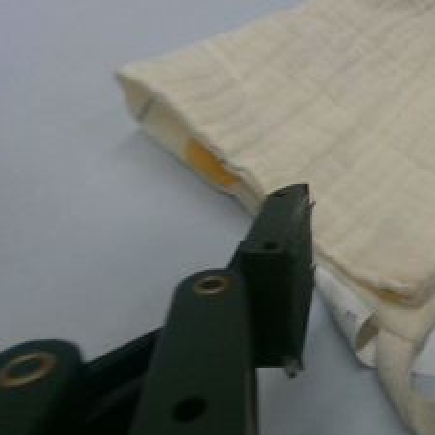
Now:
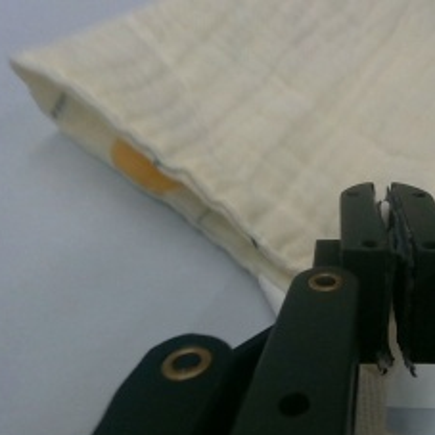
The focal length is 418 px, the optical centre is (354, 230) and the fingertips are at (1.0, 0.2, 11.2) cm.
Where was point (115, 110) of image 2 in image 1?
[194, 115]
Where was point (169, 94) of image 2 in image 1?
[235, 103]
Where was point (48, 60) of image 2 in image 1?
[145, 72]
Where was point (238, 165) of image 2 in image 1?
[289, 165]
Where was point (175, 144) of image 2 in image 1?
[238, 145]
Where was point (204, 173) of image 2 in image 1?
[260, 170]
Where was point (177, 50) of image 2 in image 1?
[244, 69]
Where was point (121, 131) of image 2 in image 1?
[197, 133]
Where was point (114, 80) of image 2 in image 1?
[194, 90]
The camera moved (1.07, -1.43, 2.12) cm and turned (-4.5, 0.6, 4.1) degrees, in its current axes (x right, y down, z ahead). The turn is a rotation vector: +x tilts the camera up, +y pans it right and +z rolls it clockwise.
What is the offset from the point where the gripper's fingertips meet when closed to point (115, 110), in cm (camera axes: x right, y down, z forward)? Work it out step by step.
In image 1: (194, 115)
Lens distortion: small
Corrected for the turn = (194, 115) rotated by (4.5, -0.6, -4.1) degrees = (176, 91)
Parallax in x = 176 - 115 = 61 px
Pixels from centre = 176 - 354 = -178 px
Depth = (focal length * move right - pixels from centre * move ahead) / parallax = (418 * 1.07 - (-178) * 2.12) / 61 = (447.26 - (-377.36)) / 61 = 824.62 / 61 = 13.5 cm
Right of the camera = (x - centre x) * depth / focal length = (115 - 354) * 13.5 / 418 = -7.7 cm
Down from the camera = (y - centre y) * depth / focal length = (110 - 230) * 13.5 / 418 = -3.9 cm
Offset = (right, down, depth) - fingertips = (-7.7, -3.9, 13.5) - (1.0, 0.2, 11.2) = (-8.7, -4.1, 2.3) cm
If I closed now, would that point be between the fingertips? no
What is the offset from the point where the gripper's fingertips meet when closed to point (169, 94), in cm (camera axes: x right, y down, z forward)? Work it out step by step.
In image 1: (235, 103)
Lens distortion: small
Corrected for the turn = (235, 103) rotated by (4.5, -0.6, -4.1) degrees = (217, 75)
Parallax in x = 217 - 169 = 48 px
Pixels from centre = 217 - 354 = -137 px
Depth = (focal length * move right - pixels from centre * move ahead) / parallax = (418 * 1.07 - (-137) * 2.12) / 48 = (447.26 - (-290.44)) / 48 = 737.7 / 48 = 15.4 cm
Right of the camera = (x - centre x) * depth / focal length = (169 - 354) * 15.4 / 418 = -6.8 cm
Down from the camera = (y - centre y) * depth / focal length = (94 - 230) * 15.4 / 418 = -5.0 cm
Offset = (right, down, depth) - fingertips = (-6.8, -5.0, 15.4) - (1.0, 0.2, 11.2) = (-7.8, -5.2, 4.2) cm
If I closed now, would that point be between the fingertips? no
